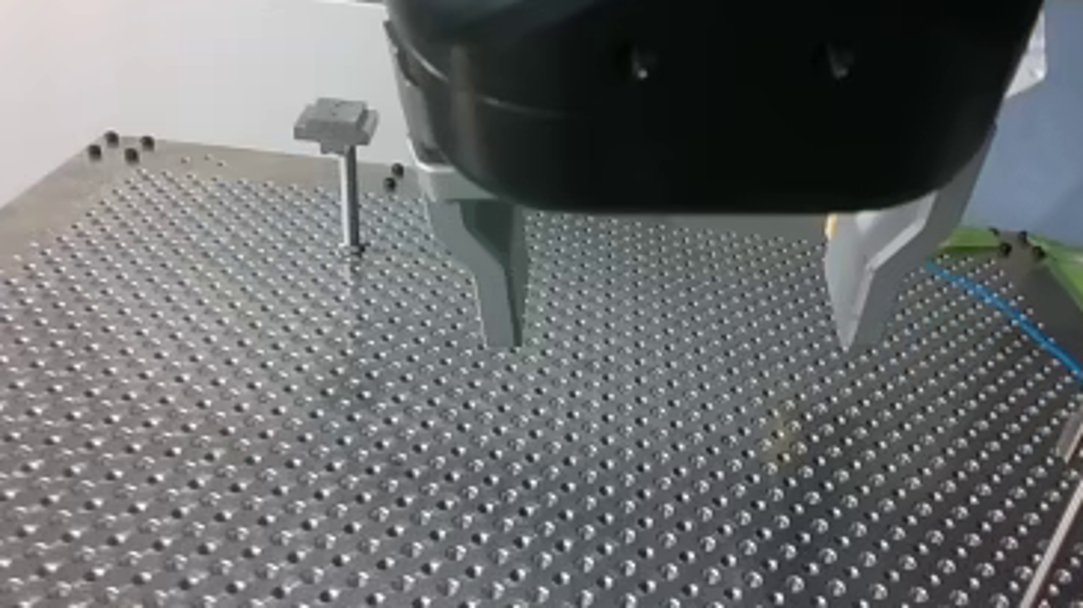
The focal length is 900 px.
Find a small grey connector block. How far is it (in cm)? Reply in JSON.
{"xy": [336, 126], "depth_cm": 56.5}
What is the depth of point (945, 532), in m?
0.471
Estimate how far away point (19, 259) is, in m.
0.596
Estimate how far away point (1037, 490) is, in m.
0.508
